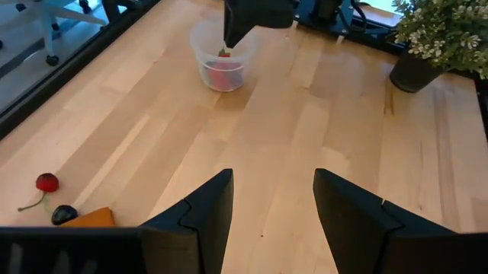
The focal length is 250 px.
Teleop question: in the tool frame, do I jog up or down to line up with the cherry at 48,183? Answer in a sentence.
For pointing at the cherry at 48,183, the required vertical shift in the gripper's frame is down.
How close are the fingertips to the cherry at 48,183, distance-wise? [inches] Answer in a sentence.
The cherry at 48,183 sits 12.7 inches from the gripper's fingertips.
